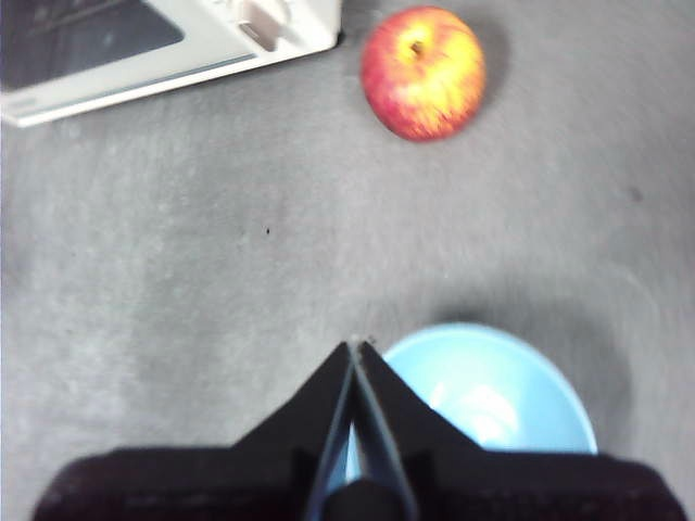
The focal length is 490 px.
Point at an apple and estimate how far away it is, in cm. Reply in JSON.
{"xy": [421, 72], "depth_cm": 28.4}
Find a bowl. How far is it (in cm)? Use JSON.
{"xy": [490, 393], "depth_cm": 27.7}
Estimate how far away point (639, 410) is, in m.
0.260
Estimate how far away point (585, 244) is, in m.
0.287
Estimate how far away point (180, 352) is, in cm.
39.0
